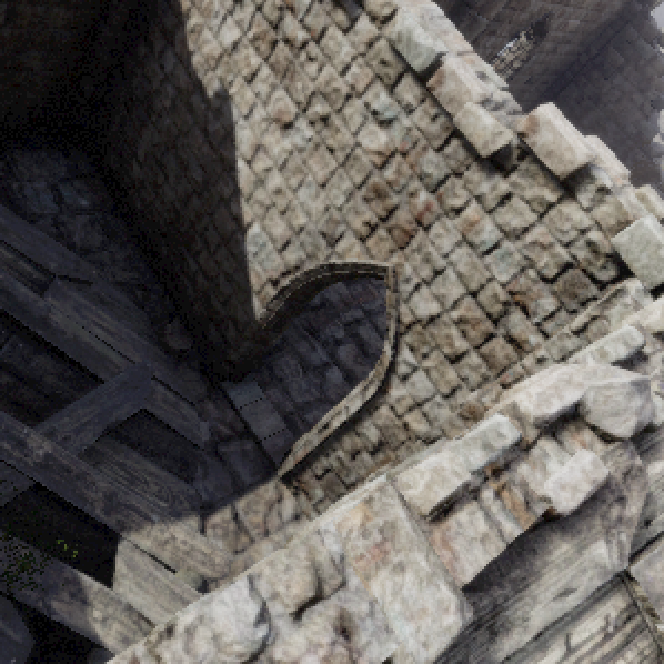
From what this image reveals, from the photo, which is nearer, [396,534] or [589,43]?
[396,534]

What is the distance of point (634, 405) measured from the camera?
4860mm

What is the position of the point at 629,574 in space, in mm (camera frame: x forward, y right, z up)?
(4596, 1782, -1475)

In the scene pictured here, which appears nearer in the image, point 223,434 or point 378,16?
point 378,16

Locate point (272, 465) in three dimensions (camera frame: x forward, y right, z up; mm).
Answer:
(11810, -1058, -2209)

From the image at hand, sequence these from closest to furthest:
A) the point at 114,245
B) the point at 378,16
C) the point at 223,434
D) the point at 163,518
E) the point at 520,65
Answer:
the point at 378,16
the point at 163,518
the point at 223,434
the point at 114,245
the point at 520,65

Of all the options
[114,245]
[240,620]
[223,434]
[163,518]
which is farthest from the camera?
[114,245]

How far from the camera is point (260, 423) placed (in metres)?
12.1

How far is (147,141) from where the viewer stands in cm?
1209

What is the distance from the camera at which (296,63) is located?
9652 mm

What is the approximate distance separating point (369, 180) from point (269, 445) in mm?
4892

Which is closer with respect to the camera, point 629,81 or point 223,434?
point 223,434

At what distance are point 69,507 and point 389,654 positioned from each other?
284 inches

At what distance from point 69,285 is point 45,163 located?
289cm

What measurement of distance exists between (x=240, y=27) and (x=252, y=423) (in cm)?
624

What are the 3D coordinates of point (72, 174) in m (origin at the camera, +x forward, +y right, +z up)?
(12.90, -4.94, 2.98)

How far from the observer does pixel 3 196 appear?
1174 centimetres

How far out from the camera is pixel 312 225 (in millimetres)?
10115

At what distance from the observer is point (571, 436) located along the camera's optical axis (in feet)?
15.7

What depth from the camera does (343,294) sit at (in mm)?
15693

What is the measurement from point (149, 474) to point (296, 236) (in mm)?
4118

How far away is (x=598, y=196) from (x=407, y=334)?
3.00m

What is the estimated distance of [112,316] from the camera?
11527mm
